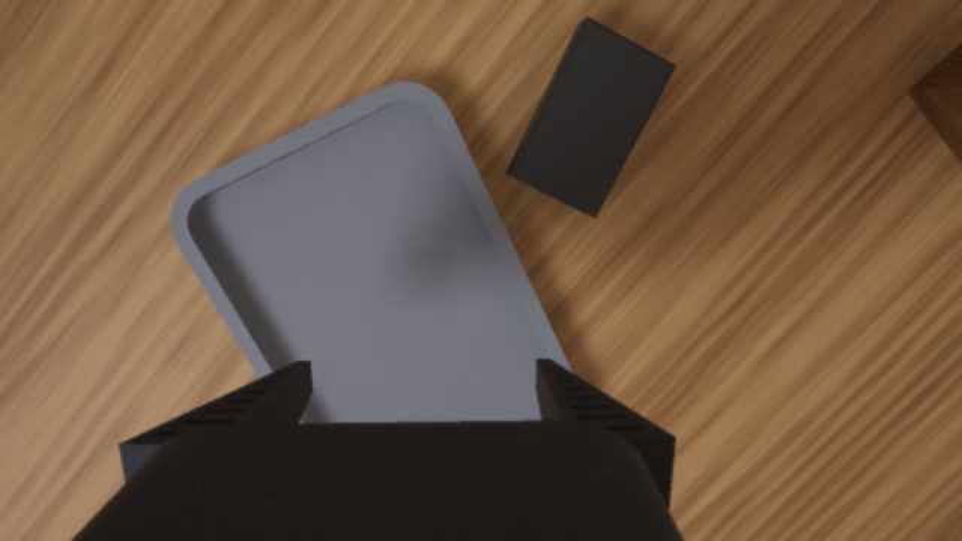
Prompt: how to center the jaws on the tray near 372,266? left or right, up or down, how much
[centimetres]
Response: left 2.1 centimetres, up 2.3 centimetres

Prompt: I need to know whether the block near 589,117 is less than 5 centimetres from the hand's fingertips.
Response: no

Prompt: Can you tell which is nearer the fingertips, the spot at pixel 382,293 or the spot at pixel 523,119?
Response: the spot at pixel 382,293

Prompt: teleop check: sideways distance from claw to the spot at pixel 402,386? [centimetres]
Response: left 1.2 centimetres

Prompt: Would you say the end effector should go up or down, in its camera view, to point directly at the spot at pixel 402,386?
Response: down

